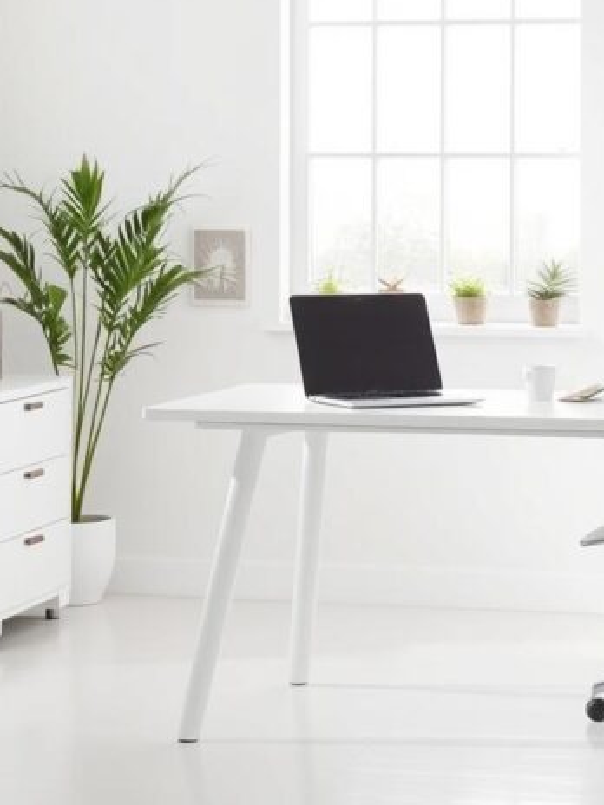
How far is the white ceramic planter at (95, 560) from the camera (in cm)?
689.1
